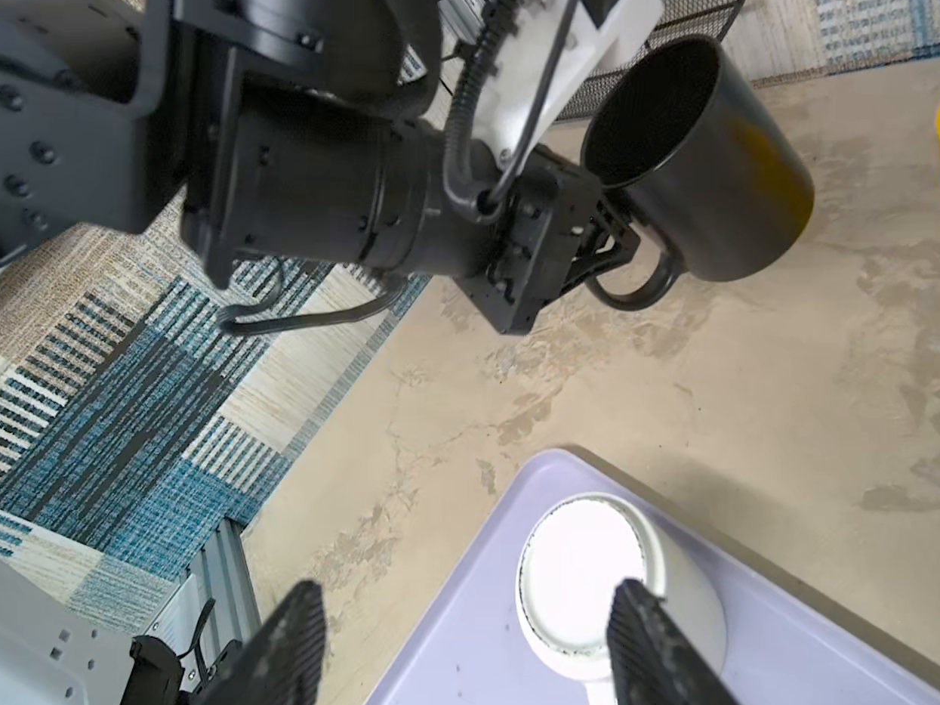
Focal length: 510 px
**On a round trip from its current spot to the black mug near (688, 153) and back, does the gripper's outbound leg head left in the camera view? Answer in JSON.**
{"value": "no"}

**If the gripper moved sideways into the black mug near (688, 153), which side of the gripper, right or left, would trail behind the contact, as the camera sees it? Answer in JSON.**
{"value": "left"}

